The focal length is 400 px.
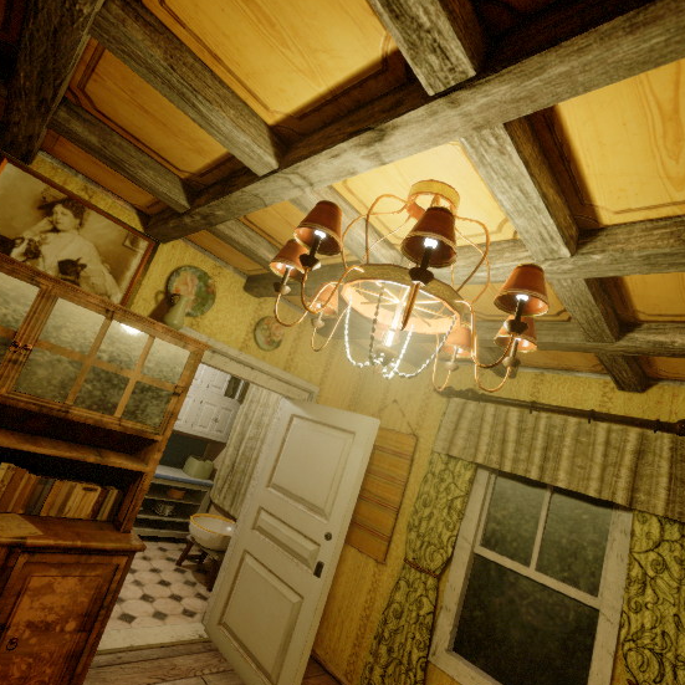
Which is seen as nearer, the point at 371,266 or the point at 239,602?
the point at 371,266

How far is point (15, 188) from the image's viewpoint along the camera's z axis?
7.53 ft

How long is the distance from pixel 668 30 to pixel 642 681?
2893 mm

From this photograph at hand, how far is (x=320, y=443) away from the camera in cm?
326

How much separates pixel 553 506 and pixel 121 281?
340 cm

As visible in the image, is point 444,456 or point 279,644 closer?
point 279,644

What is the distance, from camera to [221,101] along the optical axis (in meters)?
1.44

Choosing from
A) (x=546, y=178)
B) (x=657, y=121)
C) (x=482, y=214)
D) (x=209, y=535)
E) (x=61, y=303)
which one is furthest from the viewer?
(x=209, y=535)

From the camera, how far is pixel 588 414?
8.88 ft

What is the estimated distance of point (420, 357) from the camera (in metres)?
3.81

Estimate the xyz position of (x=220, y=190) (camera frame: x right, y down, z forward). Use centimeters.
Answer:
(-61, -75, 200)

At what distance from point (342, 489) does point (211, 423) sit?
10.2 feet

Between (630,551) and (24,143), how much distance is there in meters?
4.06

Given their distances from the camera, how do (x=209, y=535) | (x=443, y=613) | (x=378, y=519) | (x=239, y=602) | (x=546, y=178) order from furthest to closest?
(x=209, y=535), (x=378, y=519), (x=239, y=602), (x=443, y=613), (x=546, y=178)

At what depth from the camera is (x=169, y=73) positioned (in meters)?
1.33

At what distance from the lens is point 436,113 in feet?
3.71

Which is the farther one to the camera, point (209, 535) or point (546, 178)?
point (209, 535)

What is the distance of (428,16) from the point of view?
92 cm

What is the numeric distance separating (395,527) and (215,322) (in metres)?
2.34

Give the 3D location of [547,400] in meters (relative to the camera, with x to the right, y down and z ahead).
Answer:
(1.57, 0.45, 3.05)

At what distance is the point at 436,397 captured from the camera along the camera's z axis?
371cm

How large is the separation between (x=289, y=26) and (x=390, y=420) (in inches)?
130

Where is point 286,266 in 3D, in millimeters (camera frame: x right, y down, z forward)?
(-221, -295, 1571)
